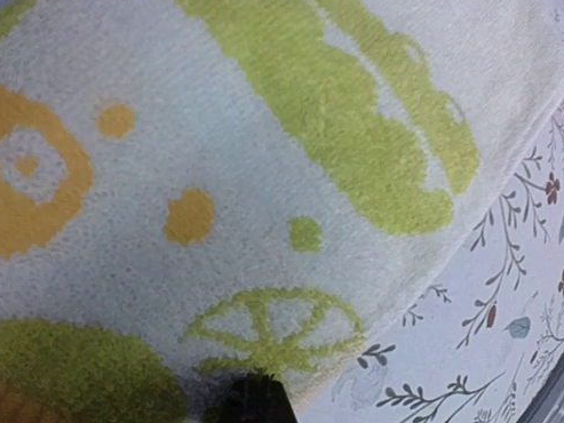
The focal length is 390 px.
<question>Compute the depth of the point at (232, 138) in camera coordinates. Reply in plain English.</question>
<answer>The point at (232, 138) has a depth from the camera of 8.1 cm.</answer>
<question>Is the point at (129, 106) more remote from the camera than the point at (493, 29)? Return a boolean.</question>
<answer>false</answer>
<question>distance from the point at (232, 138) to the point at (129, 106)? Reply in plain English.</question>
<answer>The distance of the point at (232, 138) from the point at (129, 106) is about 2.3 cm.</answer>
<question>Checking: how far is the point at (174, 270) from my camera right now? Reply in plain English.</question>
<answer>The camera is separated from the point at (174, 270) by 7.8 cm.</answer>
